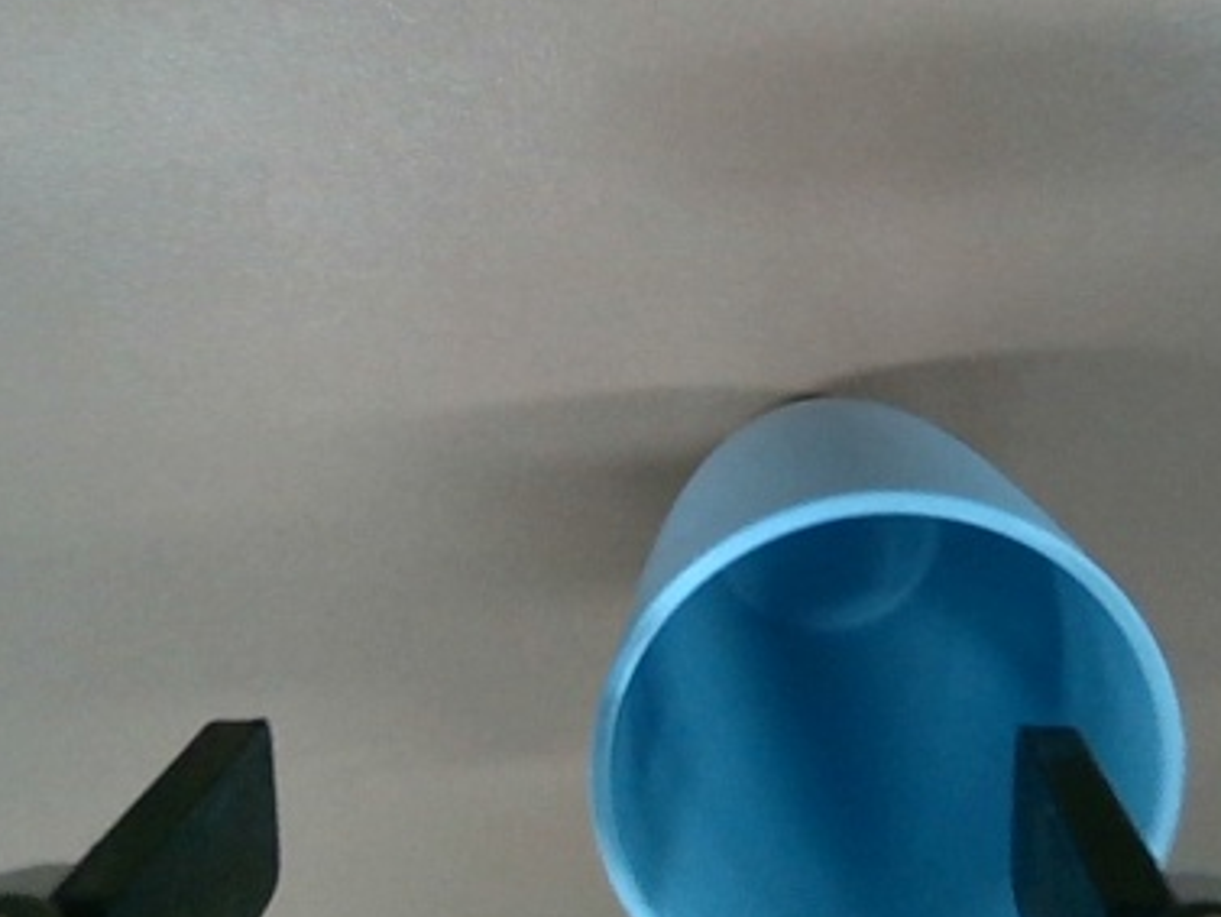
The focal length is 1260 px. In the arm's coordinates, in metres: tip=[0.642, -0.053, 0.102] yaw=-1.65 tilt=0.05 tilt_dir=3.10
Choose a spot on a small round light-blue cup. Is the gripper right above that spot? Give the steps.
Small round light-blue cup: pixel (859, 610)
Where the gripper would land: (643, 799)
Gap right in the image ≈ 0.039 m
Gap up in the image ≈ -0.011 m, ignoring height (the point only appears above the landing spot because of the viewpoint)
Image right, in the arm's axes = (cos(yaw), sin(yaw)) = (cos(-1.65), sin(-1.65)) = (-0.079, -0.997)
Image up, in the arm's axes = (-sin(yaw), cos(yaw)) = (0.997, -0.079)
Move = gap right · image right + gap up · image up = 0.039 · (-0.079, -0.997) + (-0.011) · (0.997, -0.079) = (-0.014, -0.038) m
Goal = tip + move = (0.642, -0.053) + (-0.014, -0.038) = (0.628, -0.091) m
Distance to move = √((-0.014)² + (-0.038)²) = 0.040 m
Lined up (within 0.02 m)? 0.040 ≥ 0.02, so no
